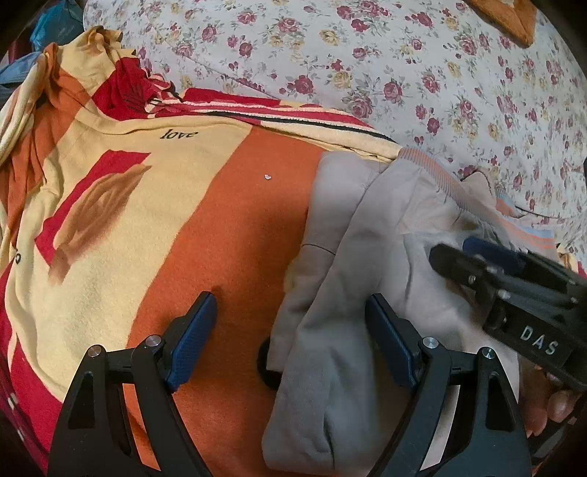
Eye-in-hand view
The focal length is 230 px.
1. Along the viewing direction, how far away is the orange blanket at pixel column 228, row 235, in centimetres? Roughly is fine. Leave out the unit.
14
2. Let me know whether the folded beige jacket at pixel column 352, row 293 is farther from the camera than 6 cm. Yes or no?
Yes
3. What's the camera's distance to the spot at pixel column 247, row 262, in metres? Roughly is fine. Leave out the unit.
0.14
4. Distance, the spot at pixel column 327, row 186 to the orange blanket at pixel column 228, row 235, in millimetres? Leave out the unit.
78
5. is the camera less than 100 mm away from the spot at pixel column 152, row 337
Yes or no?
Yes
